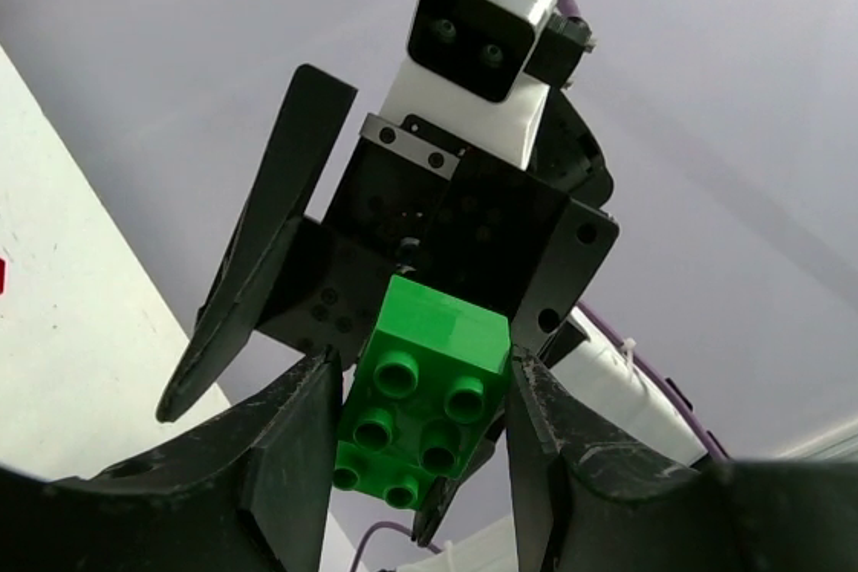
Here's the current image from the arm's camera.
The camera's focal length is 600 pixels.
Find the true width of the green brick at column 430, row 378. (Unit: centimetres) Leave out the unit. 3
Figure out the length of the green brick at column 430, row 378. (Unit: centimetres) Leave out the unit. 5
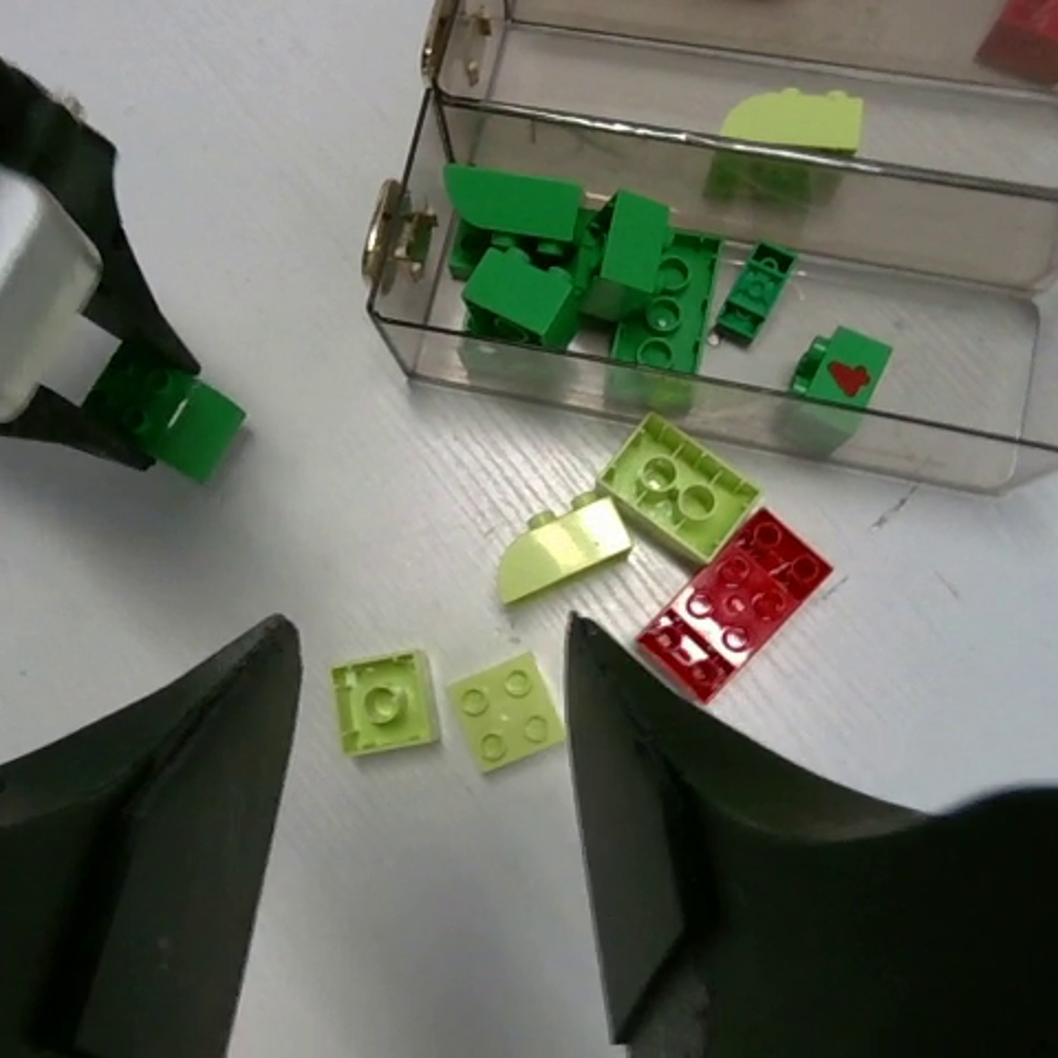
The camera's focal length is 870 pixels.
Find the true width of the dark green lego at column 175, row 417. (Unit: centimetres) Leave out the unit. 3
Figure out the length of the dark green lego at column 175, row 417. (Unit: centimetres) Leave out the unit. 5
